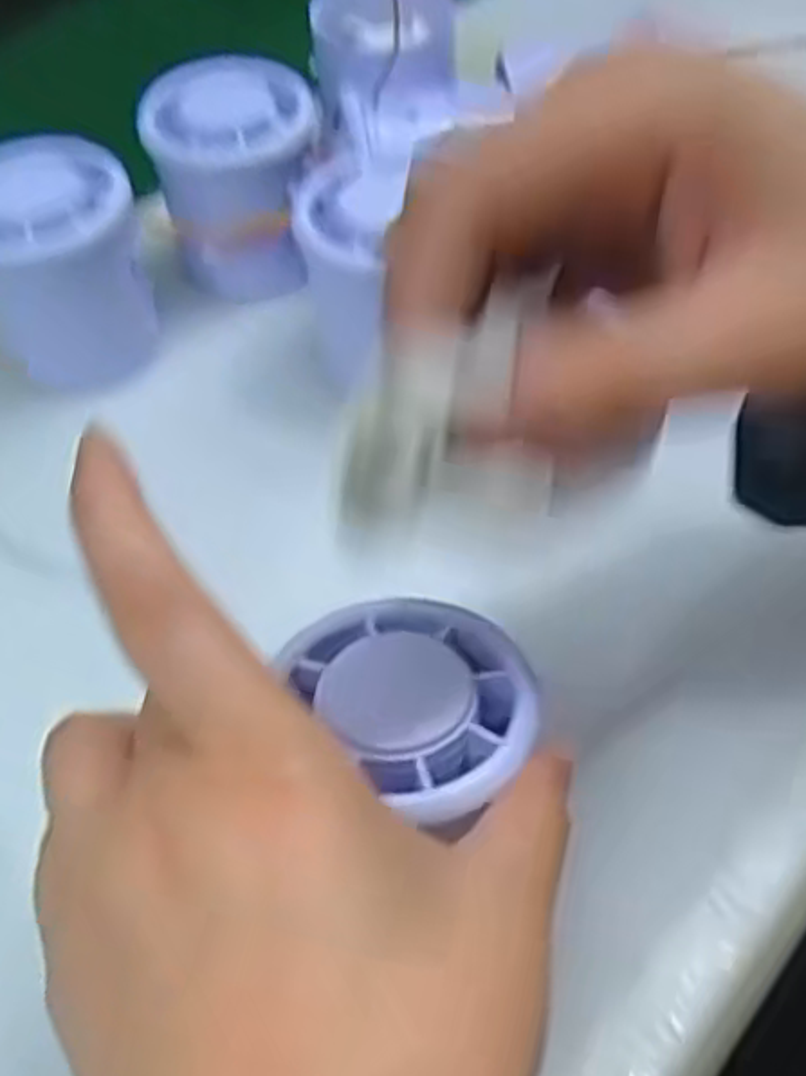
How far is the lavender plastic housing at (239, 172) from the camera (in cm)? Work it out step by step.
Edges: (227, 55), (228, 299)
Physical span ≈ 8.1 cm
Span in the image = √((228 − 227)² + (299 − 55)²) = 244 px
Focal length ≈ 1110 px
Distance from the camera = focal length × physical span ÷ span in the image = 1110 × 8.1 ÷ 244 = 36.8 cm
